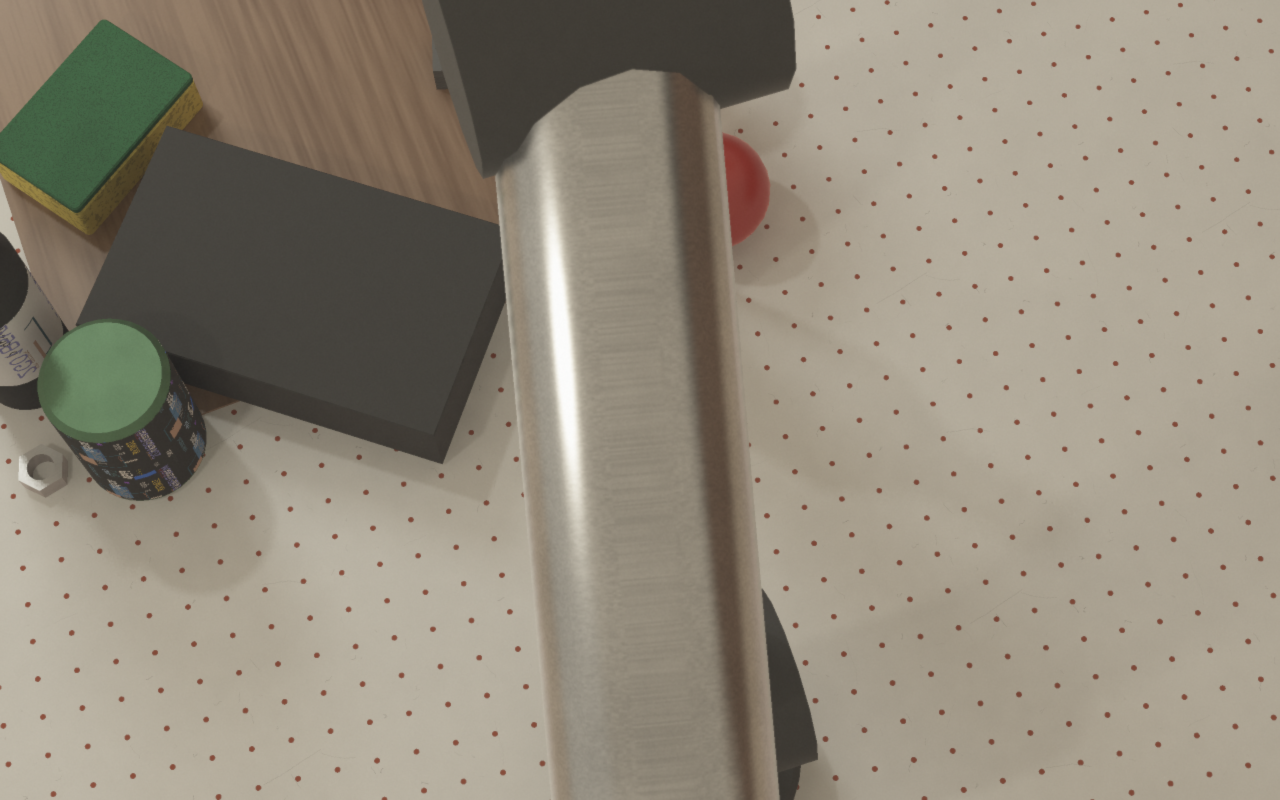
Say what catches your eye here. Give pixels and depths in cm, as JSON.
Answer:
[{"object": "nut", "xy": [38, 458], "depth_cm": 133.3}, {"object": "sponge", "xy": [96, 126], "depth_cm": 137.6}]

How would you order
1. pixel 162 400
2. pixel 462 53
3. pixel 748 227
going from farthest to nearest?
pixel 748 227, pixel 162 400, pixel 462 53

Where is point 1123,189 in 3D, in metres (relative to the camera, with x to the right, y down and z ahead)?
(0.301, -0.131, 1.393)

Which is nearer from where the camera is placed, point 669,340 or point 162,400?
point 669,340

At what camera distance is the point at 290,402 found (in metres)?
1.32

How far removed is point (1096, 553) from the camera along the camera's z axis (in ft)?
4.30

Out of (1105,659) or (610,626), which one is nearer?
(610,626)

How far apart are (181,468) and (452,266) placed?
0.650 feet

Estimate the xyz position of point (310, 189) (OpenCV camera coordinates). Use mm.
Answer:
(-198, -127, 1345)

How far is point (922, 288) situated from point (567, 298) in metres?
0.74

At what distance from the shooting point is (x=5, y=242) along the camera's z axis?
1232 millimetres

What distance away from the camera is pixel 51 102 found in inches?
54.42

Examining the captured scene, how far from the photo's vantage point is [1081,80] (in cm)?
142.1

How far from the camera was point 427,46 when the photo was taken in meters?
1.44

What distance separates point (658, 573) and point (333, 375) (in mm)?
677

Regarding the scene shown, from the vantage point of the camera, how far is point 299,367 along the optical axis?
130.4 centimetres

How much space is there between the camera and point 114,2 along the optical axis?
57.13 inches

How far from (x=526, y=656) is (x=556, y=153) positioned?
2.225 feet
